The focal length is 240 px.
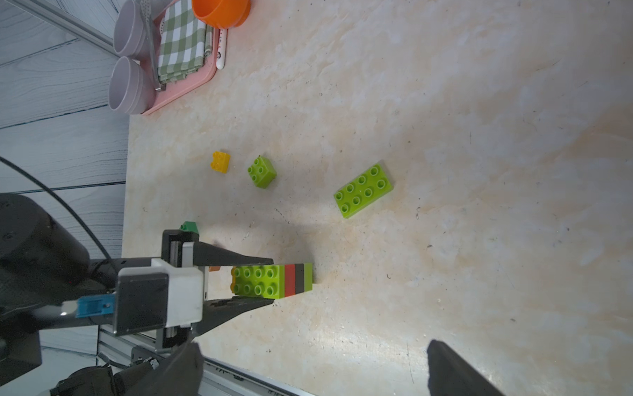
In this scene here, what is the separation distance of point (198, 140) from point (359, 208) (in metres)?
0.365

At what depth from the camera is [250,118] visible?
39.8 cm

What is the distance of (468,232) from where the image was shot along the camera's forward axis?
22.1 cm

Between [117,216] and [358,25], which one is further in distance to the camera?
[117,216]

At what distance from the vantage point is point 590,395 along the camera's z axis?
0.168 metres

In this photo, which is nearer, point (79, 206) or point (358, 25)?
point (358, 25)

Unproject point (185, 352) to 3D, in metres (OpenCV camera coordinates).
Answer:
(-0.047, 0.052, 0.081)

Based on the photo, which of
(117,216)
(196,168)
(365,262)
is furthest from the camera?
(117,216)

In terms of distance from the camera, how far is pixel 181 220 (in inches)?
18.54

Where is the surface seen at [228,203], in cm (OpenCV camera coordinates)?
(-15.2, 1.0, 40.4)

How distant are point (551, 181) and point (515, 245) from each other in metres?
0.056

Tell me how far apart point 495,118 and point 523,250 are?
0.113m

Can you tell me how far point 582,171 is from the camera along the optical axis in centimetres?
18.8

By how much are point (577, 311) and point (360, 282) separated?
176 millimetres

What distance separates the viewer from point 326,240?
29.7cm

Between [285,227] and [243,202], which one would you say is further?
[243,202]

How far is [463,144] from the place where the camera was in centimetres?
23.3

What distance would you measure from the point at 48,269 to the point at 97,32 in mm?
748

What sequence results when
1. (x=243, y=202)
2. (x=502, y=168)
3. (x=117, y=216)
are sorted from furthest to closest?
1. (x=117, y=216)
2. (x=243, y=202)
3. (x=502, y=168)

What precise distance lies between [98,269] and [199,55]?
0.406 m

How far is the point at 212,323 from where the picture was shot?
8.02 inches

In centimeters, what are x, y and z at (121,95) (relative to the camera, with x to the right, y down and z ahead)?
(-45.2, -22.0, 55.7)

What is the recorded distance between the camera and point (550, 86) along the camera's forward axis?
206mm
